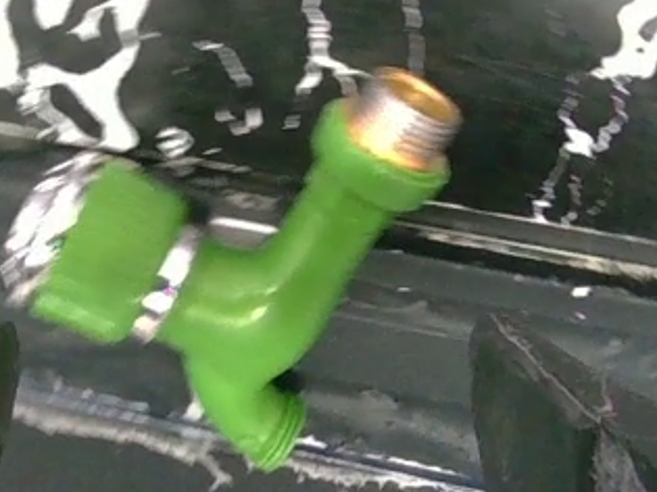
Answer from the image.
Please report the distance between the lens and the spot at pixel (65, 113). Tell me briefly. Close to 8.2 in.
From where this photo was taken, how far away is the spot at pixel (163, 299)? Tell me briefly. 7.7 in.
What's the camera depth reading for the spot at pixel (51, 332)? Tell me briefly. Looks like 9.4 in.
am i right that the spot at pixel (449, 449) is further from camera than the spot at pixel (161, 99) yes
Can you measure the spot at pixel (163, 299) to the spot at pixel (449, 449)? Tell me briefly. About 3.5 in apart.
